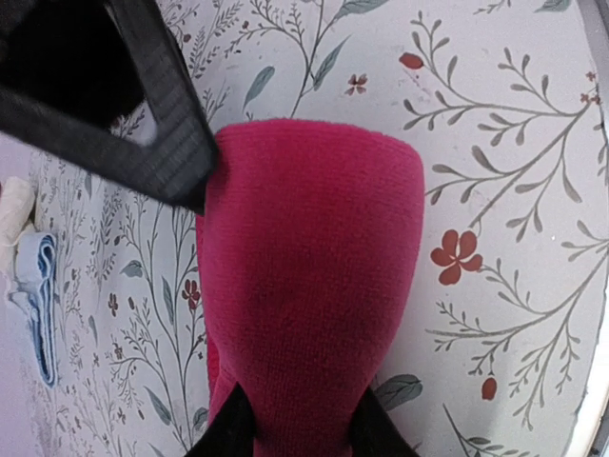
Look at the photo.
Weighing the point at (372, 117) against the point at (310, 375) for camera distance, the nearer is the point at (310, 375).
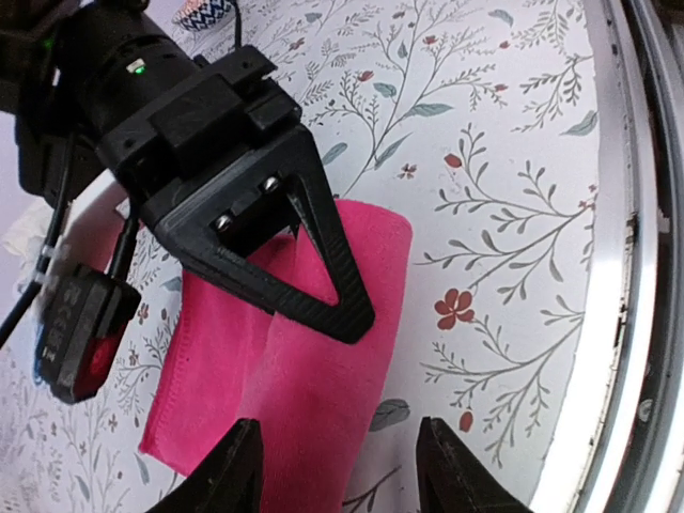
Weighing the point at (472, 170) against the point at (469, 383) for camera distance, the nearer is the point at (469, 383).
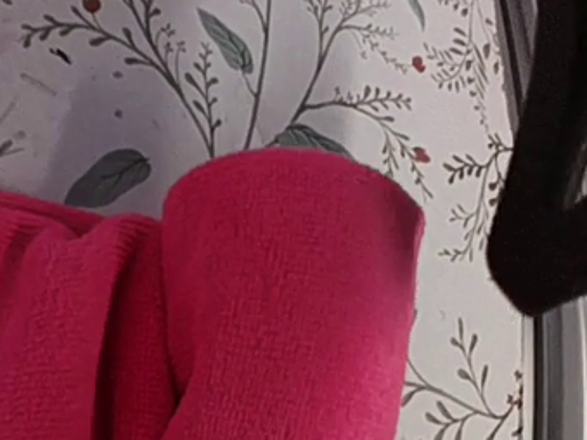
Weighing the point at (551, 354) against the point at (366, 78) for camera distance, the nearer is the point at (366, 78).
